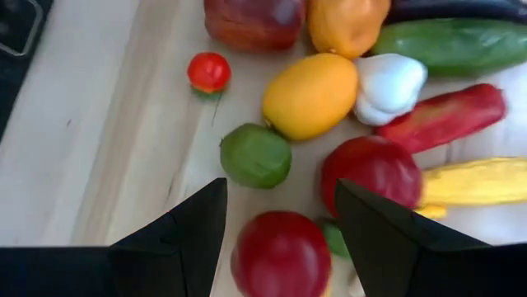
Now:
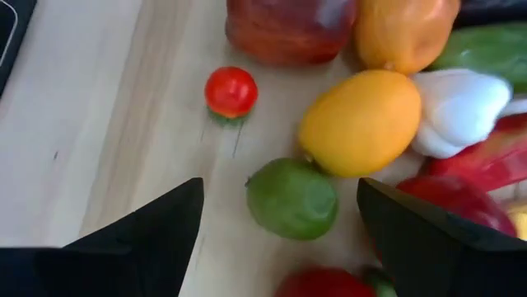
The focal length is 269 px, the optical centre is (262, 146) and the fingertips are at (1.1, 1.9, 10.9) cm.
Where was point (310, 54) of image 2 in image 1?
[270, 42]
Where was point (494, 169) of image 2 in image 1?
[420, 135]
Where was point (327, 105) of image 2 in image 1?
[281, 80]
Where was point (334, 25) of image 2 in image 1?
[287, 19]
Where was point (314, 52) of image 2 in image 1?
[272, 40]
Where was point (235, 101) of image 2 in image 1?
[211, 79]
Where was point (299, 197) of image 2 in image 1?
[259, 151]
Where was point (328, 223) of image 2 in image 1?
[283, 172]
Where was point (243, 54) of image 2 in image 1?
[218, 42]
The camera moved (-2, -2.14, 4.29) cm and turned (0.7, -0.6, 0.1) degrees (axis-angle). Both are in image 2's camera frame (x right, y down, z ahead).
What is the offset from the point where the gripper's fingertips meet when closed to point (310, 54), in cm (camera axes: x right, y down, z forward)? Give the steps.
Match in image 1: (270, 42)
Lens distortion: small
Without the rotation = (270, 42) rotated by (-0.7, 0.6, -0.1) degrees = (273, 46)
Shift in x = 273 - 310 = -37 px
Pixels from centre = 273 - 262 = 11 px
Depth = (focal length × move right - pixels from centre × move ahead) / shift = (269 × (-2) - 11 × 4.29) / (-37) = (-538 - 47.19) / (-37) = -585.19 / (-37) = 15.8 cm
Right of the camera = (x - centre x) × depth / focal length = (310 - 262) × 15.8 / 269 = 2.8 cm
Down from the camera = (y - centre y) × depth / focal length = (54 - 146) × 15.8 / 269 = -5.4 cm
From the fingertips = (right, down, depth) - fingertips = (2.8, -5.4, 15.8) - (1.1, 1.9, 10.9) = (1.7, -7.3, 4.9) cm
Is that point where the fingertips would close? no
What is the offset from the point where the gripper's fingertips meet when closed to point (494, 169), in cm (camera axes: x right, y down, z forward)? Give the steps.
Match in image 1: (420, 135)
Lens distortion: small
Without the rotation = (420, 135) rotated by (-0.7, 0.6, -0.1) degrees = (424, 138)
Shift in x = 424 - 494 = -70 px
Pixels from centre = 424 - 262 = 162 px
Depth = (focal length × move right - pixels from centre × move ahead) / shift = (269 × (-2) - 162 × 4.29) / (-70) = (-538 - 694.98) / (-70) = -1232.98 / (-70) = 17.6 cm
Right of the camera ≈ 15.4 cm
Down from the camera ≈ 1.5 cm
From the fingertips = (right, down, depth) - fingertips = (15.4, 1.5, 17.6) - (1.1, 1.9, 10.9) = (14.3, -0.4, 6.7) cm
Is that point where the fingertips would close? no
